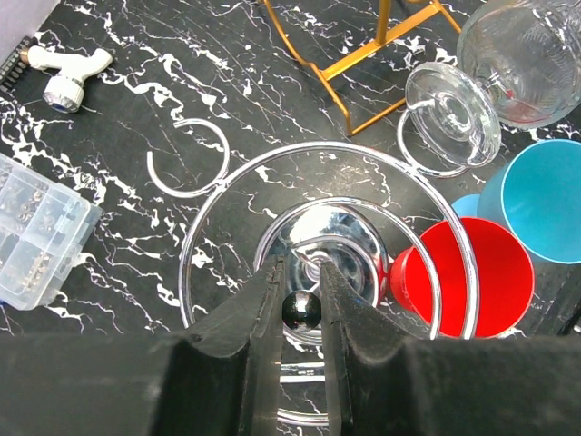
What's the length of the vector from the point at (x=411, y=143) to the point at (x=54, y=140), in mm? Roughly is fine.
434 millimeters.
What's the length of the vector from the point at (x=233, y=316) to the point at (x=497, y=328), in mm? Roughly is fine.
229 millimeters.
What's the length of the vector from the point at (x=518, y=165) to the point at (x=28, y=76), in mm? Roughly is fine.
574 millimeters.
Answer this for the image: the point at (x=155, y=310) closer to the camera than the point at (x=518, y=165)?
No.
